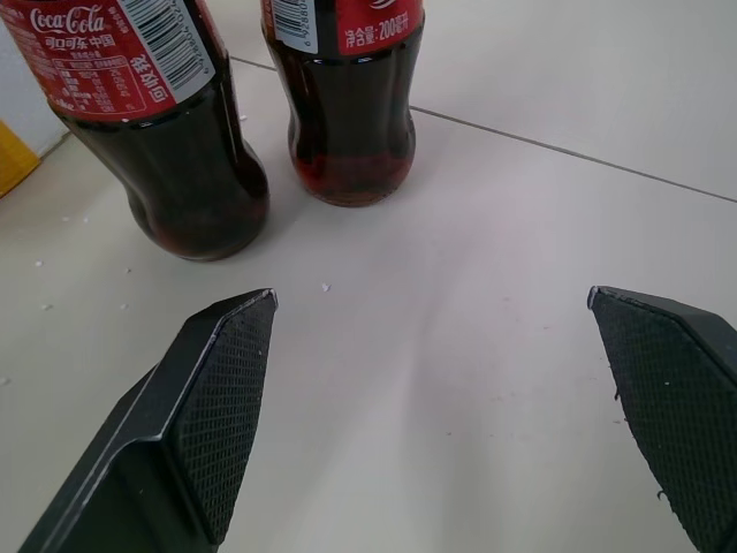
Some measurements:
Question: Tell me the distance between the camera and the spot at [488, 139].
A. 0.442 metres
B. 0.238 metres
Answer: B.

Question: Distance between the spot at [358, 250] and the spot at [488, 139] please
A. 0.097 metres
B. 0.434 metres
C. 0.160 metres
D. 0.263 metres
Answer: A.

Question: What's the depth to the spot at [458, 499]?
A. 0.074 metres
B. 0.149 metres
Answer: B.

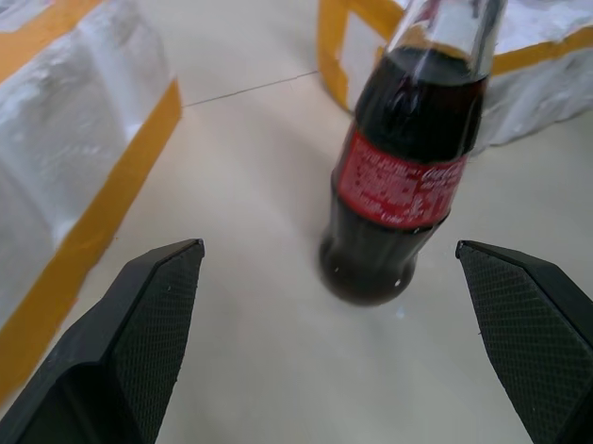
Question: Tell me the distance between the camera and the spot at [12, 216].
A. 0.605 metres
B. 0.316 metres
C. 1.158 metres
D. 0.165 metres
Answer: D.

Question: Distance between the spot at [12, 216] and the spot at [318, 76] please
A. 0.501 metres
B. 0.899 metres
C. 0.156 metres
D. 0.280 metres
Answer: D.

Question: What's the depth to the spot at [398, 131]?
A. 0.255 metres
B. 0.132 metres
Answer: B.

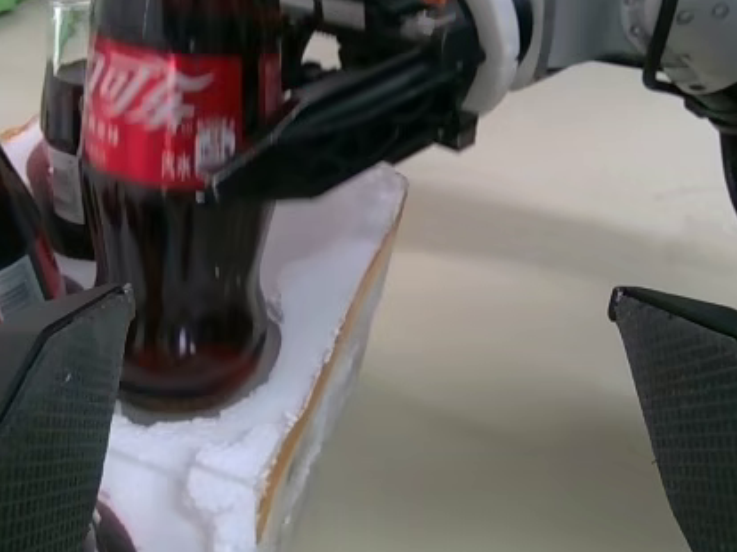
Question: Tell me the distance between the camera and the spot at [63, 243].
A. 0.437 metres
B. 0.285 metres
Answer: B.

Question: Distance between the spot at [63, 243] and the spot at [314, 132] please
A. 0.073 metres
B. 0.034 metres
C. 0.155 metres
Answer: C.

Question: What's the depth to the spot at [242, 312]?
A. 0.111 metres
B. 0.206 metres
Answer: B.

